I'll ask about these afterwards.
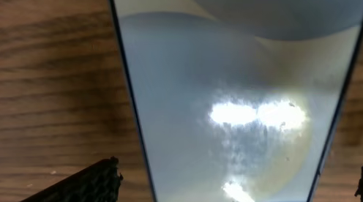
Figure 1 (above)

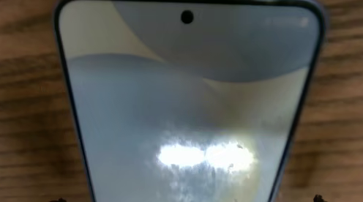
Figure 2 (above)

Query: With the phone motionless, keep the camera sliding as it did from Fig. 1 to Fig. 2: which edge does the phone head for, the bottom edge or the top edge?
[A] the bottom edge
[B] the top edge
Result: A
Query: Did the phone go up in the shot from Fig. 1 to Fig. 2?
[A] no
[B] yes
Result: A
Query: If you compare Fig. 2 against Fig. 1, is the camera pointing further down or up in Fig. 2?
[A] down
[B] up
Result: B
